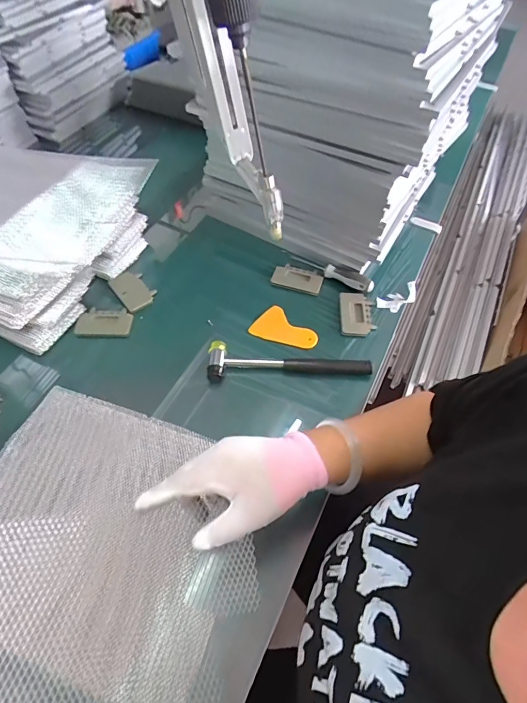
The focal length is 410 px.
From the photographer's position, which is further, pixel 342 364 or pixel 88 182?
pixel 88 182

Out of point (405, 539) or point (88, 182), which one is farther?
point (88, 182)

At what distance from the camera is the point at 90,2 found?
2.957 feet

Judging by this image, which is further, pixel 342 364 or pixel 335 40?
pixel 342 364

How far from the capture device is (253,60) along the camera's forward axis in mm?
505

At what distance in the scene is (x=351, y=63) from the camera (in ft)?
1.474

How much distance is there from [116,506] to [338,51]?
1.908 ft

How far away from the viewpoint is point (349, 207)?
2.032 feet

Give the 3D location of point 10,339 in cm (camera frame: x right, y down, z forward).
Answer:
(-38.9, -1.9, 62.4)

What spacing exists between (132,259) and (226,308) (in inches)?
11.27

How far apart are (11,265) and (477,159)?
3.818 feet

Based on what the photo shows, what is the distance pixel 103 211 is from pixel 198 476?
19.18 inches

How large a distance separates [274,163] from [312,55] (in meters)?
0.177

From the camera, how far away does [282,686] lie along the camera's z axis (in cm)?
59.2

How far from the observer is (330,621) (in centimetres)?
31.0

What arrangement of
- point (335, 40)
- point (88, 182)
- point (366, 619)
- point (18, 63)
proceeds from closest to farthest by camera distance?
point (366, 619) < point (335, 40) < point (88, 182) < point (18, 63)

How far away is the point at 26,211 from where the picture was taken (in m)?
0.649

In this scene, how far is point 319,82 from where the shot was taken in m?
0.485

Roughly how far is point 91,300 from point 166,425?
1.167 feet

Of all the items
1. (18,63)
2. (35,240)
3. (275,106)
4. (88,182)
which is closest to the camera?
(275,106)

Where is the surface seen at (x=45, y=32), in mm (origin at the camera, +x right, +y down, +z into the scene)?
(-455, -664, 846)

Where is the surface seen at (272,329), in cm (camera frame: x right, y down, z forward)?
(1.4, -3.6, 64.4)

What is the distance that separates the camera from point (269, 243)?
0.776m
